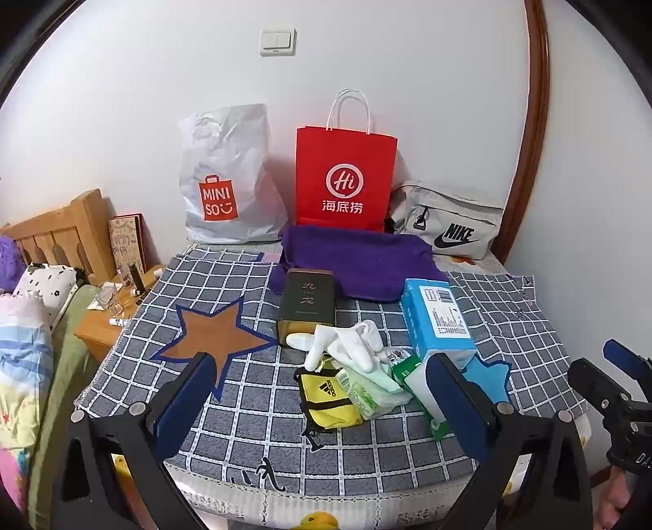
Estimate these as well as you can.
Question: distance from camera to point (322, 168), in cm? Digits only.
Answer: 52.7

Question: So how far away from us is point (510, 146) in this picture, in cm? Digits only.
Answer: 55.4

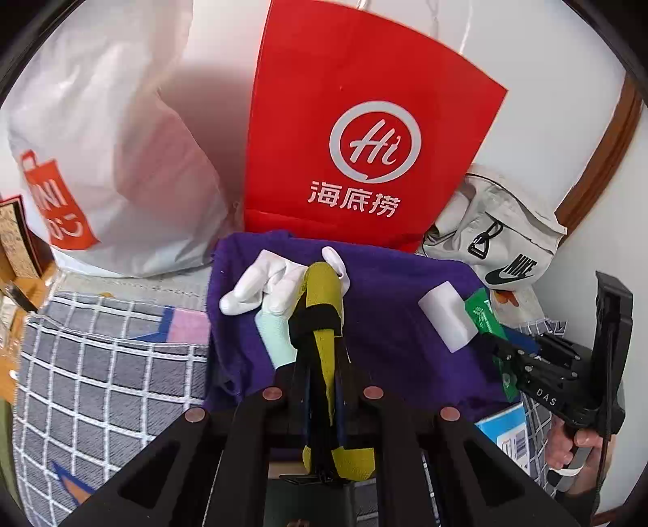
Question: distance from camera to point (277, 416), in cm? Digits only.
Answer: 7.0

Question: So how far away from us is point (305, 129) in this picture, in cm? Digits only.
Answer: 18.3

